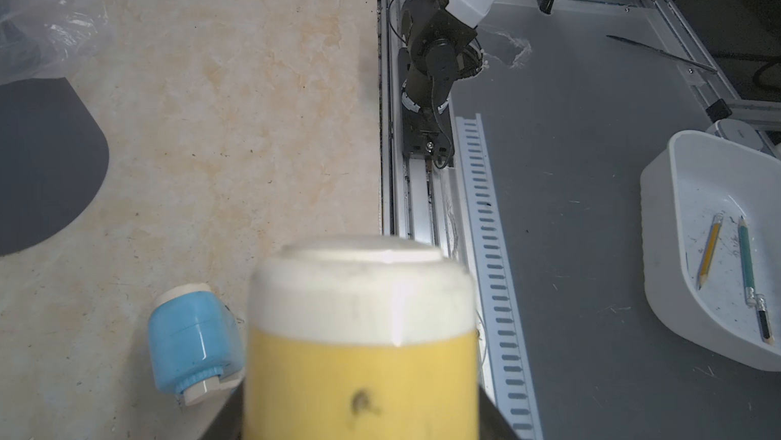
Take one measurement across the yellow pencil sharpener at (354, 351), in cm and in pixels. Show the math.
Physical span ≈ 4.3 cm
Opposite edges: (247, 351), (478, 351)
Span in pixels = 478 - 247 = 231 px
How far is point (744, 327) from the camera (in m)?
0.372
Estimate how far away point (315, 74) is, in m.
0.519
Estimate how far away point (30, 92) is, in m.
0.280
